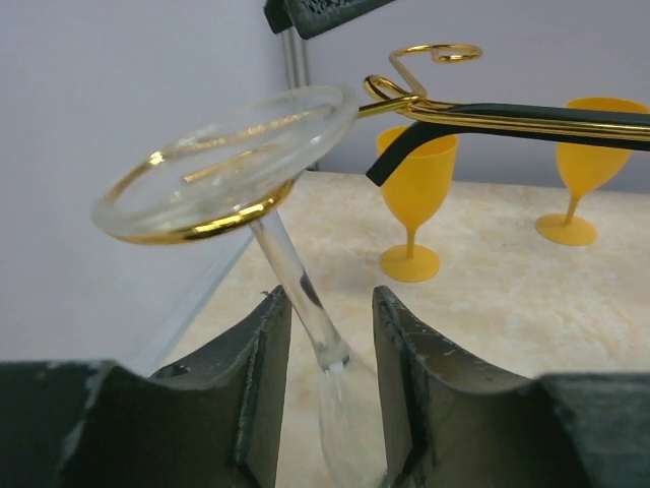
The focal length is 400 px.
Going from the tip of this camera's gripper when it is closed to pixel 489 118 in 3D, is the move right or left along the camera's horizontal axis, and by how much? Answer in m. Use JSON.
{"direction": "right", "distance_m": 0.059}

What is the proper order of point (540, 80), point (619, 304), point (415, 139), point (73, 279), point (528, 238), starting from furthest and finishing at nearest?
point (540, 80) > point (528, 238) > point (619, 304) > point (73, 279) > point (415, 139)

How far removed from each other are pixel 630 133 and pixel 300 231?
1.570 ft

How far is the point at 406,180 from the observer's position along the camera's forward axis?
0.400 metres

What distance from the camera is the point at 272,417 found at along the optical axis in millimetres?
117

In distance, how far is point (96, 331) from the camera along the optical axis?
368 millimetres

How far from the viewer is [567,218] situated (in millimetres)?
532

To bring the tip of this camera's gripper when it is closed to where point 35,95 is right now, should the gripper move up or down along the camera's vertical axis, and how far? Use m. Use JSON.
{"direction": "up", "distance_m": 0.130}

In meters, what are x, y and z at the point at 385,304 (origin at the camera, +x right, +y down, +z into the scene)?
(0.017, 0.019, 0.124)

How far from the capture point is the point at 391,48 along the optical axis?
0.635 m

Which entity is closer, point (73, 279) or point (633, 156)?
point (73, 279)

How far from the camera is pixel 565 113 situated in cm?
14.0

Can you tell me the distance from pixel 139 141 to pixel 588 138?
384 mm

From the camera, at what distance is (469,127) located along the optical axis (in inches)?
6.06

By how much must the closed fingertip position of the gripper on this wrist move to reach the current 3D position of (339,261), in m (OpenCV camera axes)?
(0.011, 0.003, 0.372)

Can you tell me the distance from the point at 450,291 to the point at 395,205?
0.402 ft

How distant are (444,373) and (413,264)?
43.8 centimetres

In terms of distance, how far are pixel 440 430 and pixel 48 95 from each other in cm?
36.4

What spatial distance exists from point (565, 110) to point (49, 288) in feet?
1.216

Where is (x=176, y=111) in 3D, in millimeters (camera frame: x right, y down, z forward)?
(-171, -147, 437)

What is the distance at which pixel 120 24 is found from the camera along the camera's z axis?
0.354 metres

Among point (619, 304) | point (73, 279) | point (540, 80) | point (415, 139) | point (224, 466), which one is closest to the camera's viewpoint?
point (224, 466)

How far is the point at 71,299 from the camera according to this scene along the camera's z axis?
1.115ft

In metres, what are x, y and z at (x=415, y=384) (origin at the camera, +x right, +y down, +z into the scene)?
(0.017, 0.028, 0.080)

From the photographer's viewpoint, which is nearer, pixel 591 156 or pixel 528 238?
pixel 591 156

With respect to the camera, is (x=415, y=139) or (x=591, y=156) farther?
(x=591, y=156)

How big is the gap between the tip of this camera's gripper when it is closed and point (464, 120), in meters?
0.084
